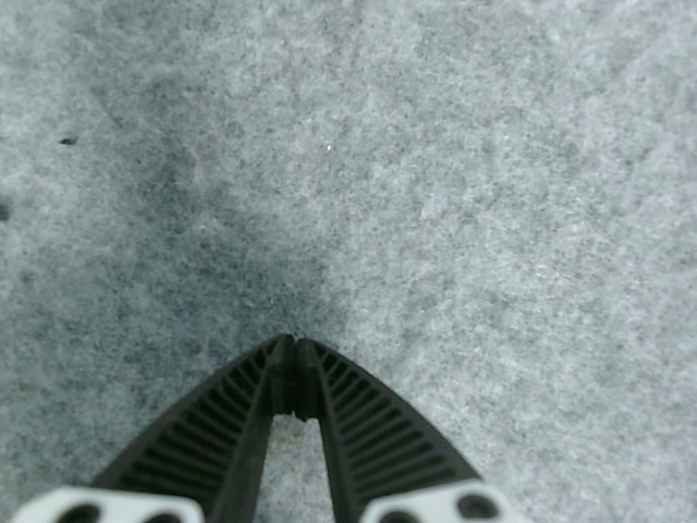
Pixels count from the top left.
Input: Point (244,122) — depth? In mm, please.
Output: 142 millimetres from the camera.
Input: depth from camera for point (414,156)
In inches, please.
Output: Point (414,156) sits about 5.6 inches away.
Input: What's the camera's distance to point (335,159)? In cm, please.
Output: Maybe 14.2 centimetres.
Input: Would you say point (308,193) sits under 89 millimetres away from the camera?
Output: no
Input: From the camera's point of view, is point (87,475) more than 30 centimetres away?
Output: no
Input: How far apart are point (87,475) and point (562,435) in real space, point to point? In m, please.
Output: Just about 0.127 metres.
